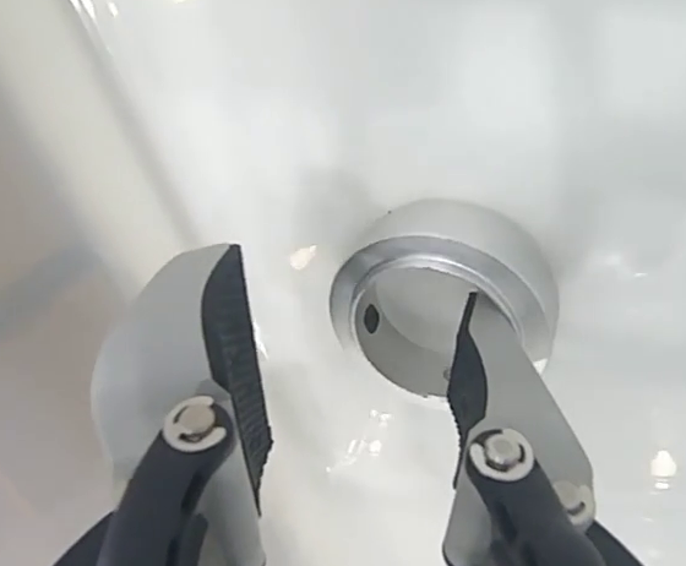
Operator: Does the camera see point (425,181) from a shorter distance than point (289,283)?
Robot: Yep
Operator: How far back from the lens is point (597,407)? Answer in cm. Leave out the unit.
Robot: 13.8
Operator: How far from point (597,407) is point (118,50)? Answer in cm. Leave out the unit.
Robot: 13.9
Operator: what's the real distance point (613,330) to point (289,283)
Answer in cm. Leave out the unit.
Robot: 7.5
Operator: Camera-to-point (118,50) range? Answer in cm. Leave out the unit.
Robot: 13.4
